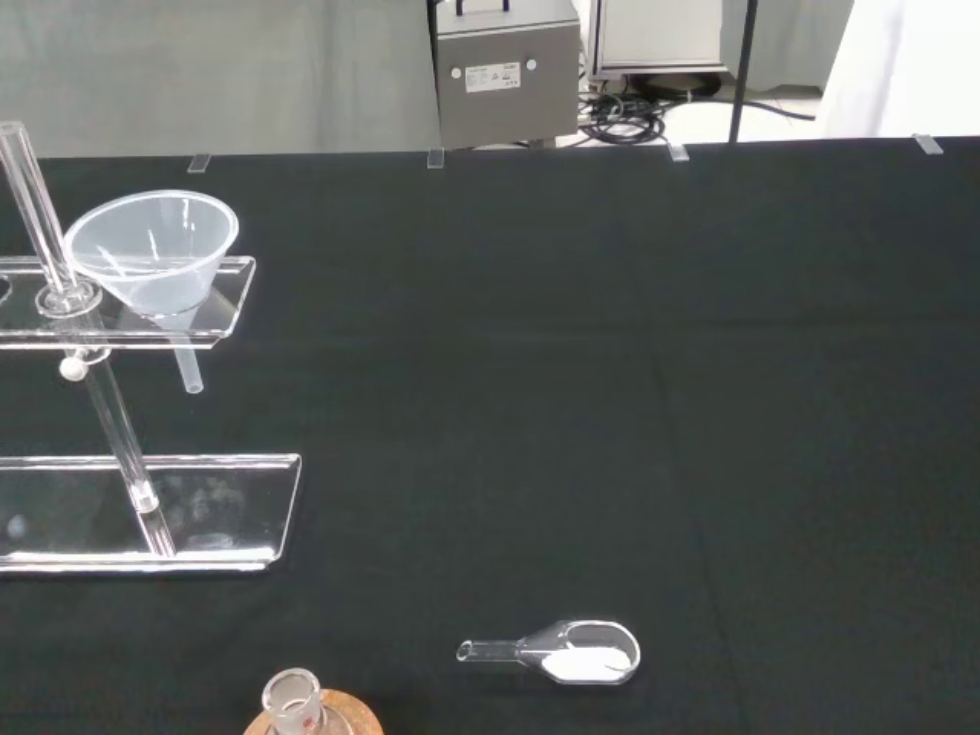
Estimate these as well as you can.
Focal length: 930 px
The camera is 49.5 centimeters above the work surface.
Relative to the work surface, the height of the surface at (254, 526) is 0.0 centimeters.
